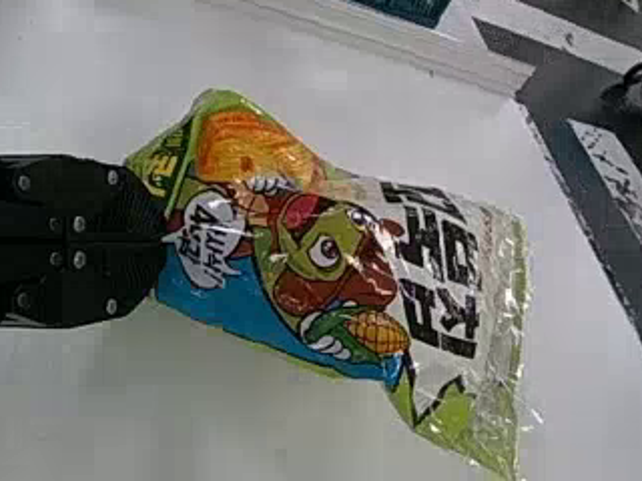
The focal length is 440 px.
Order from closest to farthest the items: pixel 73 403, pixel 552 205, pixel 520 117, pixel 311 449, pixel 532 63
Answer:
pixel 73 403
pixel 311 449
pixel 552 205
pixel 520 117
pixel 532 63

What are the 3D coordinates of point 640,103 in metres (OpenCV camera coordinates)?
(2.285, -0.985, 3.196)

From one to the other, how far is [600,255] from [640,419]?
1795 mm

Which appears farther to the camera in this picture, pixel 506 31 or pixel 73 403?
pixel 506 31

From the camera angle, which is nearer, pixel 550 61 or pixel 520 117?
pixel 520 117

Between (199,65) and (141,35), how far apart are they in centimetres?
5.8

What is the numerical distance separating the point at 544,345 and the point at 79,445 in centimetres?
34.8

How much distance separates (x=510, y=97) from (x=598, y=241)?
1670 millimetres

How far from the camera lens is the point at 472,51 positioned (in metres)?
0.552

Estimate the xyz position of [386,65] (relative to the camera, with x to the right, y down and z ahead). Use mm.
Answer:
(77, -211, 525)

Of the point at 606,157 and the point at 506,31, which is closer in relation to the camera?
the point at 606,157

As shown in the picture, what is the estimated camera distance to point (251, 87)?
1.333 ft

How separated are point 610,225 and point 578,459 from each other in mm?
2112

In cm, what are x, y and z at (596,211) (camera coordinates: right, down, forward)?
(128.9, -13.6, 208.8)

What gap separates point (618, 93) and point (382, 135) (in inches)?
137.35

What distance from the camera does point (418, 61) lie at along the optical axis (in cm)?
54.7

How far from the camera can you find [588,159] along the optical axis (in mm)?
2355

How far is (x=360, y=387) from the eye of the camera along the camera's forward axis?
0.286 metres

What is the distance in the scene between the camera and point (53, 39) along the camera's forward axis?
0.344m

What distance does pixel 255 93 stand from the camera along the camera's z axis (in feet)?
1.325

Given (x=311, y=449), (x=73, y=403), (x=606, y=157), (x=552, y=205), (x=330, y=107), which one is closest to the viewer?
(x=73, y=403)

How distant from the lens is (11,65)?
31.3cm

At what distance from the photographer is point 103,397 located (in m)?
0.224
